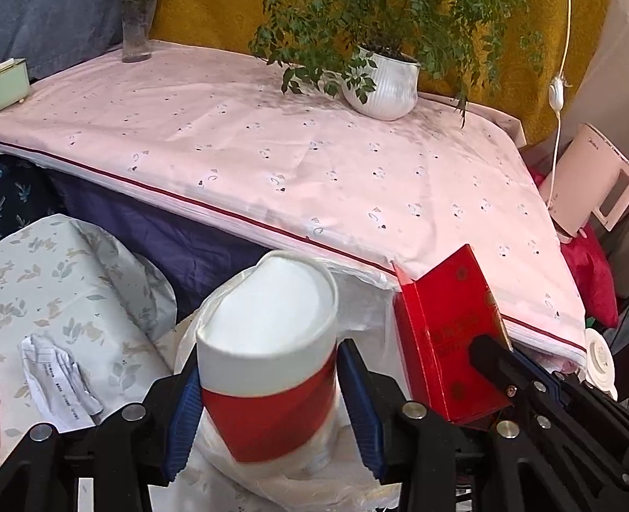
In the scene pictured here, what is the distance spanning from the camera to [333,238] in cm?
34.9

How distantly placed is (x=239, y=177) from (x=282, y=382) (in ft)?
1.052

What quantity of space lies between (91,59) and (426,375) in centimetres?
121.6

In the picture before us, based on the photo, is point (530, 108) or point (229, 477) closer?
point (229, 477)

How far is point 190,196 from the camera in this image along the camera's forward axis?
360 millimetres

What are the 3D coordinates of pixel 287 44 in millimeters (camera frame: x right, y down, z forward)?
(-39, -396, 526)

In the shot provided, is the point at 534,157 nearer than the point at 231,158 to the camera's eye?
No

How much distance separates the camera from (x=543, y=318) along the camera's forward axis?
1.070 ft

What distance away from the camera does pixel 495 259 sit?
0.384 m

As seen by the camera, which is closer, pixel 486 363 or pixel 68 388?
pixel 486 363

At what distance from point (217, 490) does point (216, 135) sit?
460mm

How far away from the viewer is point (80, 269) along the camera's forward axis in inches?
11.47

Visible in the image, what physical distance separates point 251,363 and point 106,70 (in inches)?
39.78

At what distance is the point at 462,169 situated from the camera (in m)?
0.552

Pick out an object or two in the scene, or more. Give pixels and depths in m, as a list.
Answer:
- potted plant (378, 81): 0.558 m
- crumpled white paper (57, 386): 0.189 m
- vase (136, 27): 0.710 m
- white-lined trash bin (298, 483): 0.197 m
- floral table (20, 301): 0.242 m

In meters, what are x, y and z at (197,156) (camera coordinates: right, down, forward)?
(-0.149, -0.130, 0.394)

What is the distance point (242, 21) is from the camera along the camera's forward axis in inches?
31.21

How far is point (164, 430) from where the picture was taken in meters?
0.066
